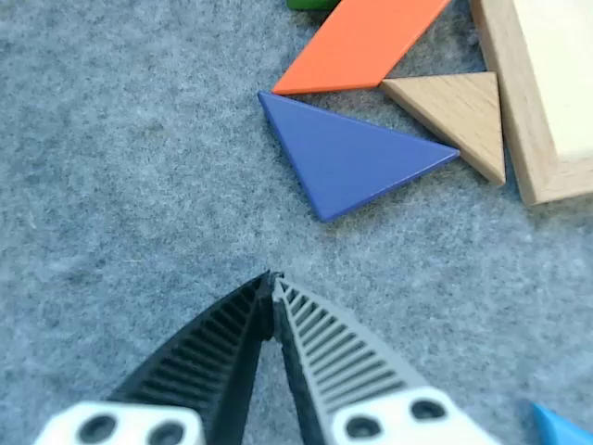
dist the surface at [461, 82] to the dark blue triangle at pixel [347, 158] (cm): 4.1
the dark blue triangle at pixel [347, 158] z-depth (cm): 12.6
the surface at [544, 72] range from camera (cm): 12.9
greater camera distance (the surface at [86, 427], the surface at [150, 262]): surface at [150, 262]
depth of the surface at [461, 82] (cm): 12.6
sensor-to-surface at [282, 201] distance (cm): 13.7
